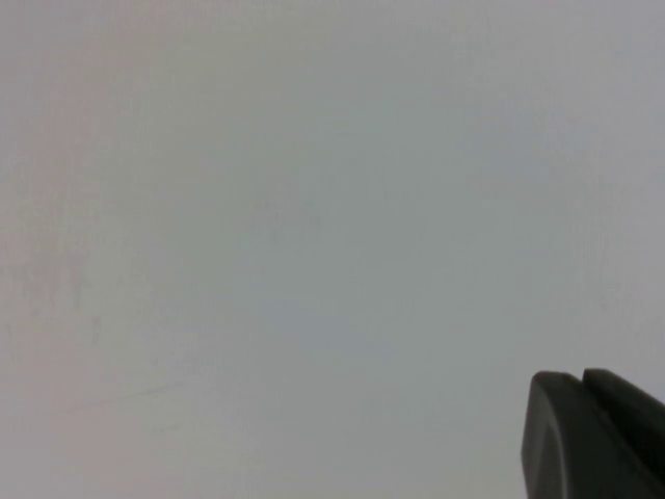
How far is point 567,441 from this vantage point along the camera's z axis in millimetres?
88

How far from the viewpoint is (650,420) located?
0.304ft

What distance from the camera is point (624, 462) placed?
8.2 centimetres

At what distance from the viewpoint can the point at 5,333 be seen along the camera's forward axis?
451 millimetres

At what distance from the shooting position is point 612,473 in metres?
0.08

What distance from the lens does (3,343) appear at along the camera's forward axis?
452 millimetres

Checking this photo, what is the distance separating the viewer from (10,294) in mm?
450

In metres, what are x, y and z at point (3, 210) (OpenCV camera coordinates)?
(-0.231, -0.033, 0.445)

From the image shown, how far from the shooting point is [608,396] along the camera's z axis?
10.1cm

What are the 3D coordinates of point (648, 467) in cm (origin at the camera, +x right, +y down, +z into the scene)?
(4.3, 2.9, 8.7)

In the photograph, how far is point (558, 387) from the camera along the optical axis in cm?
10.7

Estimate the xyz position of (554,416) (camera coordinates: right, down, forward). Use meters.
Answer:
(0.033, 0.024, 0.097)
